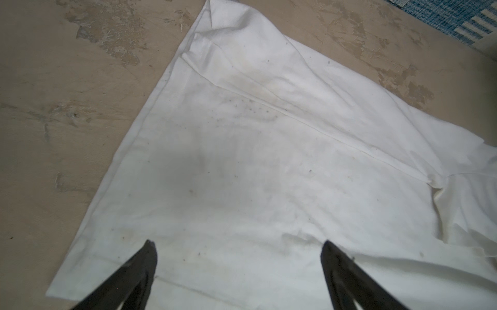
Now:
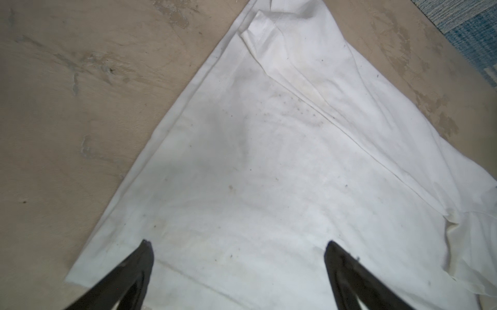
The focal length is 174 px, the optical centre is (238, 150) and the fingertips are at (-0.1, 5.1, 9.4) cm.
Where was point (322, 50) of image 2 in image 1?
[266, 52]
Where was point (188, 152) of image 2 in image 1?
[146, 167]
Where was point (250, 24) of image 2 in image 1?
[191, 46]
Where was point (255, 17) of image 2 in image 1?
[194, 39]
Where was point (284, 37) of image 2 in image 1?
[222, 50]
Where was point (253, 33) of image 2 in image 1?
[194, 53]
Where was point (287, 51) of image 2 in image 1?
[230, 61]
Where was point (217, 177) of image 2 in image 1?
[177, 185]
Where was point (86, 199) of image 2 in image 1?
[61, 225]
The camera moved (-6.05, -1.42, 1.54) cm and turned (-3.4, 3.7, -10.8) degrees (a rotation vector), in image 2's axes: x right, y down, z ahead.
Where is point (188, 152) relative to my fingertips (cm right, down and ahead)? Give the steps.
Same point in image 1: (146, 167)
Lens distortion: small
Without the rotation = (146, 167) rotated by (3.4, -3.7, 10.8) degrees = (131, 138)
Shift in x = 131 - 188 = -57 px
Pixels from centre = 131 - 238 = -107 px
Depth = (focal length × move right - pixels from centre × move ahead) / shift = (174 × (-6.05) - (-107) × 1.54) / (-57) = (-1052.7 - (-164.78)) / (-57) = -887.92 / (-57) = 15.6 cm
Right of the camera = (x - centre x) × depth / focal length = (188 - 238) × 15.6 / 174 = -4.5 cm
Down from the camera = (y - centre y) × depth / focal length = (152 - 150) × 15.6 / 174 = 0.2 cm
Offset = (right, down, depth) - fingertips = (-4.5, 0.2, 15.6) - (-0.1, 5.1, 9.4) = (-4.4, -4.9, 6.2) cm
Between the fingers? no
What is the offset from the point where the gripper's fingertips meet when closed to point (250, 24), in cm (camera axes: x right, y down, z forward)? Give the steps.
Same point in image 1: (191, 46)
Lens distortion: small
Without the rotation = (191, 46) rotated by (3.4, -3.7, 10.8) degrees = (199, 21)
Shift in x = 199 - 250 = -51 px
Pixels from centre = 199 - 238 = -39 px
Depth = (focal length × move right - pixels from centre × move ahead) / shift = (174 × (-6.05) - (-39) × 1.54) / (-51) = (-1052.7 - (-60.06)) / (-51) = -992.64 / (-51) = 19.5 cm
Right of the camera ≈ 1.4 cm
Down from the camera ≈ -13.2 cm
Offset = (right, down, depth) - fingertips = (1.4, -13.2, 19.5) - (-0.1, 5.1, 9.4) = (1.5, -18.3, 10.1) cm
Between the fingers? no
